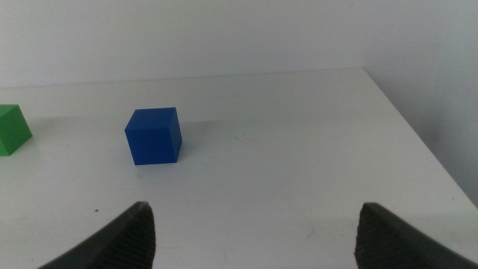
Turn the photo upside down with a half-turn. Is the green cube at 16,134 then to the right or left of the blue cube at 153,131?

right

From the camera's view, which side of the green cube at 16,134 should you push, right or left, to slide it toward the blue cube at 153,131?

left

